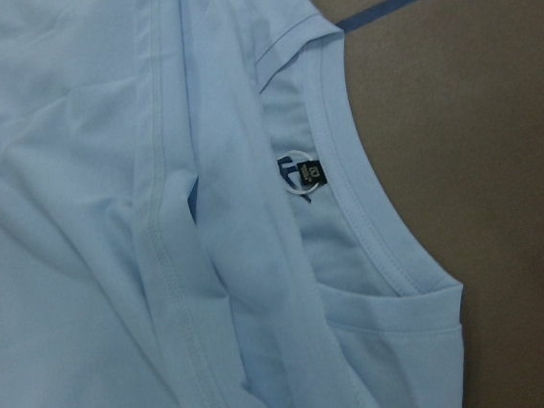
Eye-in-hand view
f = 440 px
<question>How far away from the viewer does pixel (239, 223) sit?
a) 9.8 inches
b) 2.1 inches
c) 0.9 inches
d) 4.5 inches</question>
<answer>a) 9.8 inches</answer>
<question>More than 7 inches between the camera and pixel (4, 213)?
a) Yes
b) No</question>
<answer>a) Yes</answer>
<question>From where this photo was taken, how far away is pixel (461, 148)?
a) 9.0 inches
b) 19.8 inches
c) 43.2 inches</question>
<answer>a) 9.0 inches</answer>
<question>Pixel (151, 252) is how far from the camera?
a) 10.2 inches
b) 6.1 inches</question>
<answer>a) 10.2 inches</answer>
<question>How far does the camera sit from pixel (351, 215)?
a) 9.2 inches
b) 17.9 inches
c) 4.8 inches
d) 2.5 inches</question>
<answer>a) 9.2 inches</answer>
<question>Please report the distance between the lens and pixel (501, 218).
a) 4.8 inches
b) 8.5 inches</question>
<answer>b) 8.5 inches</answer>
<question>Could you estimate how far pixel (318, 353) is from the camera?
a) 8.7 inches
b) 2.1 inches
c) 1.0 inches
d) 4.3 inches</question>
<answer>a) 8.7 inches</answer>
